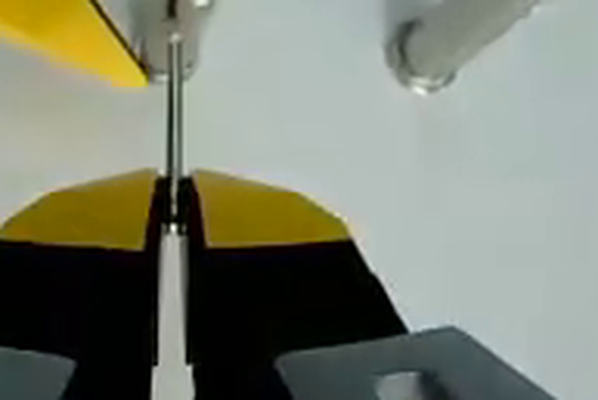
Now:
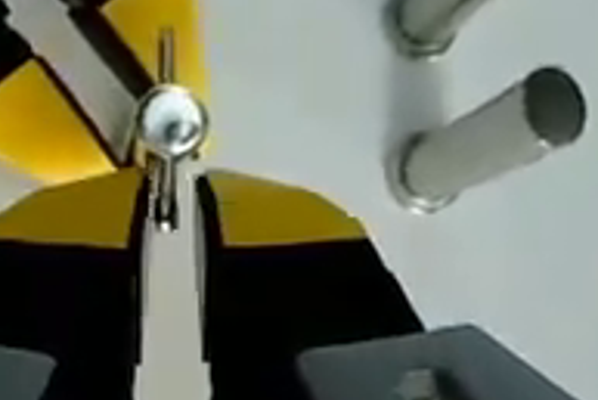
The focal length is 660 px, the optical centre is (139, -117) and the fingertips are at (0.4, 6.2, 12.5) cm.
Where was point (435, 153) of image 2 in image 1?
[430, 30]
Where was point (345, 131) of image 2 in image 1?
[347, 26]
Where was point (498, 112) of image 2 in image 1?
out of view
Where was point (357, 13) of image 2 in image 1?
out of view
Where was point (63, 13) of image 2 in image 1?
out of view
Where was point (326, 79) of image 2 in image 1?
out of view
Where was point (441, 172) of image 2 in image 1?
[437, 46]
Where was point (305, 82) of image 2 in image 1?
out of view
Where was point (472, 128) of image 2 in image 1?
out of view
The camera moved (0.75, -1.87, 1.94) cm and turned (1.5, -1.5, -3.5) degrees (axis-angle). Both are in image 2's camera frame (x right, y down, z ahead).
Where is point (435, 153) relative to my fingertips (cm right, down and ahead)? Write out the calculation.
Same point in image 1: (430, 30)
Lens distortion: too large to triangulate
Depth: about 14.9 cm
Right of the camera: about 7.7 cm
Down from the camera: about 7.0 cm
From the fingertips = (right, down, depth) - fingertips = (7.7, 7.0, 14.9) - (0.4, 6.2, 12.5) = (7.3, 0.8, 2.4) cm
Between the fingers? no
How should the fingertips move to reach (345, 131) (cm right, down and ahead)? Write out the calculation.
Same point in image 1: (347, 26)
Lens distortion: too large to triangulate
Depth: about 17.3 cm
Right of the camera: about 5.9 cm
Down from the camera: about 7.1 cm
From the fingertips = (right, down, depth) - fingertips = (5.9, 7.1, 17.3) - (0.4, 6.2, 12.5) = (5.5, 0.9, 4.8) cm
Between the fingers? no
